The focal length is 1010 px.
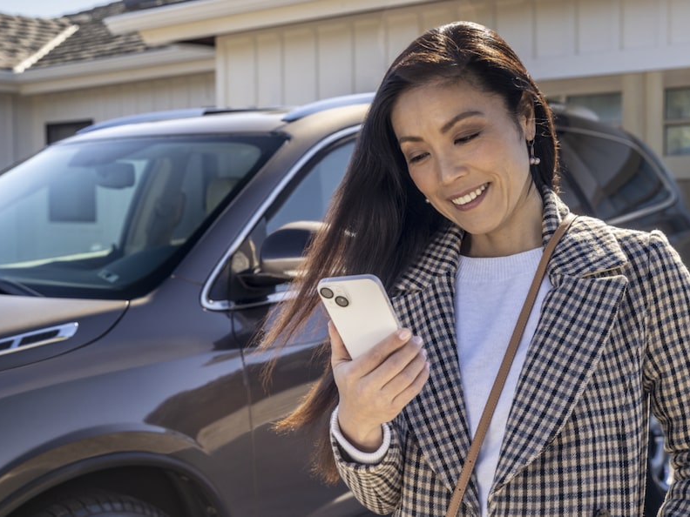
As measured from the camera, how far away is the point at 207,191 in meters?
3.41

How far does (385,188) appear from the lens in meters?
2.00

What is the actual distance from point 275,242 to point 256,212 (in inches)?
10.9

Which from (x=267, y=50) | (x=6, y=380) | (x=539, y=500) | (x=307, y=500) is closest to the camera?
(x=539, y=500)

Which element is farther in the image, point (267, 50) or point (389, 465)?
point (267, 50)

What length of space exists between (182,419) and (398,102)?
4.18 ft

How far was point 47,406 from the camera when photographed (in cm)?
250

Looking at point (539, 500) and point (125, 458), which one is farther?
point (125, 458)

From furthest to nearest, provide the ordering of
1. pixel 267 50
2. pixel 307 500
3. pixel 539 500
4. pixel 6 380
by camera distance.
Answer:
pixel 267 50 → pixel 307 500 → pixel 6 380 → pixel 539 500

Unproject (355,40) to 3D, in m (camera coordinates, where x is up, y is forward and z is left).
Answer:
(1.60, 7.38, -0.08)

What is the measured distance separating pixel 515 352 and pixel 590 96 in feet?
16.7

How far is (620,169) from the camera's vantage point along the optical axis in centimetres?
458

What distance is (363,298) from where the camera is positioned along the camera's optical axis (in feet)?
5.01

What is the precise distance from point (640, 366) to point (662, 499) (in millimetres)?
2407

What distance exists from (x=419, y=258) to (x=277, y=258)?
1043 mm

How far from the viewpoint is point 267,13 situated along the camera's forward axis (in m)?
7.42

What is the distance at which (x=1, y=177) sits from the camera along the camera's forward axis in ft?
13.6

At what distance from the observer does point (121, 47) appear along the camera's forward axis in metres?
11.6

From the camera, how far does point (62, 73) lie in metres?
11.9

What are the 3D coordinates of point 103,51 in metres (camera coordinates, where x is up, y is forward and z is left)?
(2.46, 11.89, 2.87)

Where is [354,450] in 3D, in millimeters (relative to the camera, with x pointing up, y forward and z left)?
(-326, 1705, -15)

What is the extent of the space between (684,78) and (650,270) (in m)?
4.67

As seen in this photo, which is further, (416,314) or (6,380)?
(6,380)
